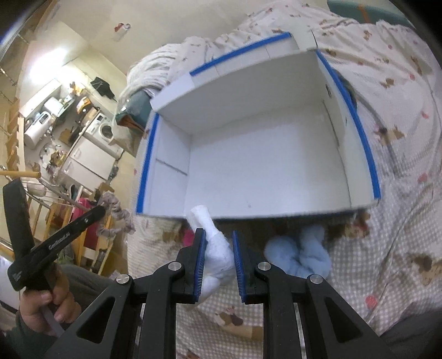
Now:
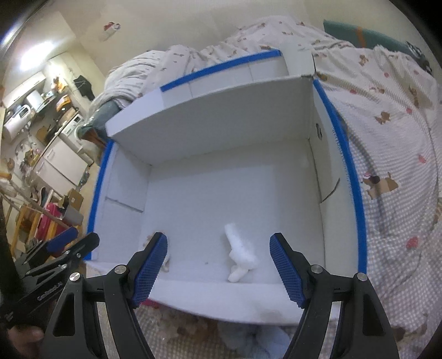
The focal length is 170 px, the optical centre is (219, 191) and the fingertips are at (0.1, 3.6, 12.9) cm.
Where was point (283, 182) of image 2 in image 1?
[306, 135]
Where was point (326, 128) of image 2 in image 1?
[332, 88]
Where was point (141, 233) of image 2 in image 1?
[187, 192]
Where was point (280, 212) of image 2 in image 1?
[306, 159]
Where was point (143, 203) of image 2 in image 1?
[187, 167]
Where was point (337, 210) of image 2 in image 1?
[350, 150]
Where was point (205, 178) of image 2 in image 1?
[241, 139]
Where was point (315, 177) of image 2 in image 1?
[332, 129]
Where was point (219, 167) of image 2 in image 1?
[251, 129]
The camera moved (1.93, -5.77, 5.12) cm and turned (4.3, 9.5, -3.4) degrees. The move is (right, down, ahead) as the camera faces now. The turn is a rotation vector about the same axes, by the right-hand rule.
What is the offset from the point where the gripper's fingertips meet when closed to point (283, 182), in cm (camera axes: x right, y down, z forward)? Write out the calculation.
Match in image 1: (306, 135)
Lens distortion: too large to triangulate
Estimated depth ≈ 23.5 cm
Right of the camera ≈ 9.3 cm
Down from the camera ≈ -1.3 cm
From the fingertips = (right, down, depth) − fingertips = (9.3, -1.3, 23.5) − (0.1, 3.6, 12.9) = (9.2, -4.9, 10.6) cm
If I closed now, would that point be between the fingertips? no
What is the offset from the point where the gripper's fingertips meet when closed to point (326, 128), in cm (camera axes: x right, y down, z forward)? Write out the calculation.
Match in image 1: (332, 88)
Lens distortion: too large to triangulate
Estimated depth ≈ 13.7 cm
Right of the camera ≈ 10.6 cm
Down from the camera ≈ -6.3 cm
From the fingertips = (right, down, depth) − fingertips = (10.6, -6.3, 13.7) − (0.1, 3.6, 12.9) = (10.5, -9.9, 0.8) cm
If I closed now, would that point be between the fingertips? no
